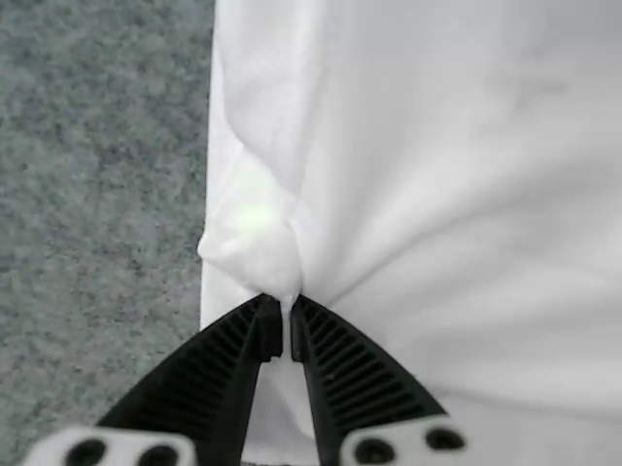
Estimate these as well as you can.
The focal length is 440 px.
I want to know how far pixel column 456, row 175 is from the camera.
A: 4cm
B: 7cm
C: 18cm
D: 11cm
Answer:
D
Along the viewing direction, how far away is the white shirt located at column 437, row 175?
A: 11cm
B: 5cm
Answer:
A
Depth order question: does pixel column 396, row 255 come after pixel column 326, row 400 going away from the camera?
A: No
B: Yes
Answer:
B
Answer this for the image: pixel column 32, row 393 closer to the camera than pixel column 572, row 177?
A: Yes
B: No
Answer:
B
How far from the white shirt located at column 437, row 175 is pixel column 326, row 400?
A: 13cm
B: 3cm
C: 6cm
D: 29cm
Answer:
C
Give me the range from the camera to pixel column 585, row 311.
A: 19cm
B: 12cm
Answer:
B
